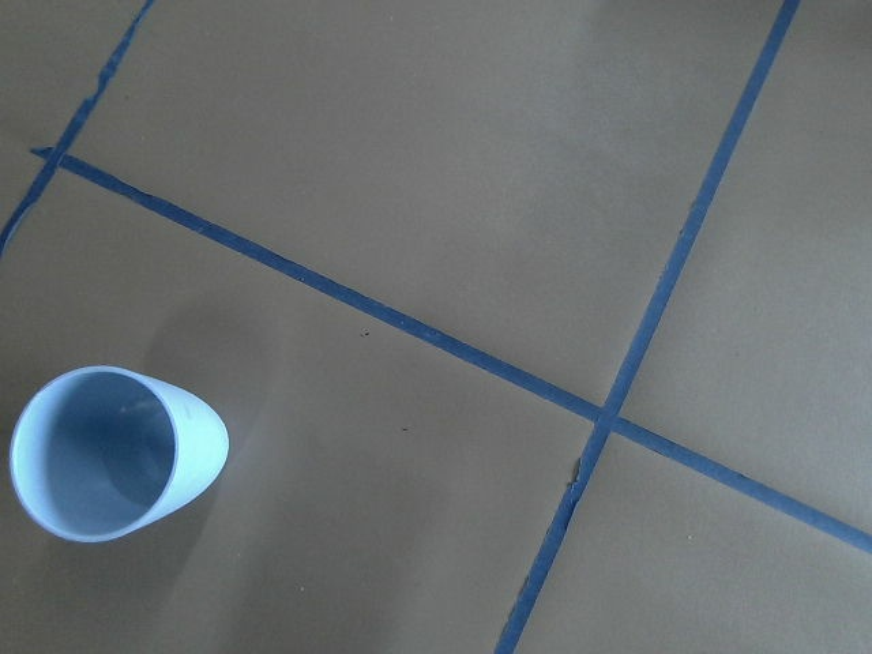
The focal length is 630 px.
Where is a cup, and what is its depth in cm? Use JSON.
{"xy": [113, 448], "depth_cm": 35.6}
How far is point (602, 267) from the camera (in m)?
0.41
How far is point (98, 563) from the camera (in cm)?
37.9
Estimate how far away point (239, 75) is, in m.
0.43
